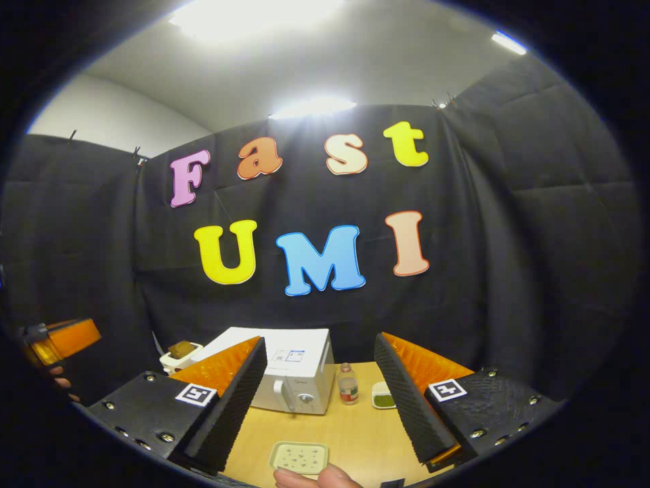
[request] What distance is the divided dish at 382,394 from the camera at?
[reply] 52.9 centimeters
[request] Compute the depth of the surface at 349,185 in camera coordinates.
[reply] 87.4 centimeters
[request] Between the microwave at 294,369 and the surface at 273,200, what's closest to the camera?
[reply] the microwave at 294,369
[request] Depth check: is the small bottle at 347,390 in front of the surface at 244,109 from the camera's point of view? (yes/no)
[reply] yes
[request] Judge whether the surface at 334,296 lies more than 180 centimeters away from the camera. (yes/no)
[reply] no
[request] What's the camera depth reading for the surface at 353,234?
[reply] 86.1 centimeters
